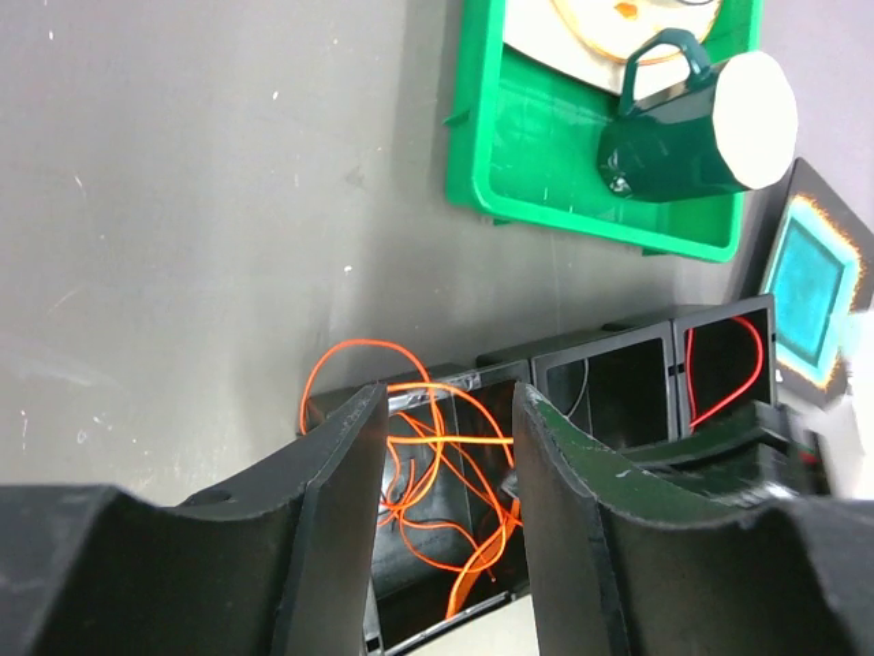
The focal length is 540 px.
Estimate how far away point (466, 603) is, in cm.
34.3
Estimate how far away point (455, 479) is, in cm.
37.4
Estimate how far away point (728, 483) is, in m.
0.21
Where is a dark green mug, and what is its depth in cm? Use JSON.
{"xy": [712, 135], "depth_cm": 31.8}
